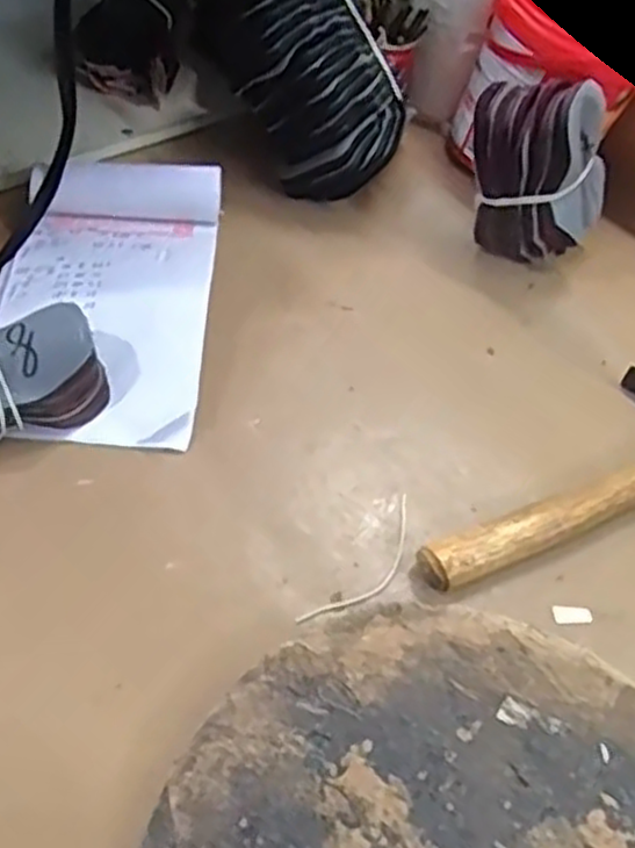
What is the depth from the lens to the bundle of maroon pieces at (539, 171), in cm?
59.7
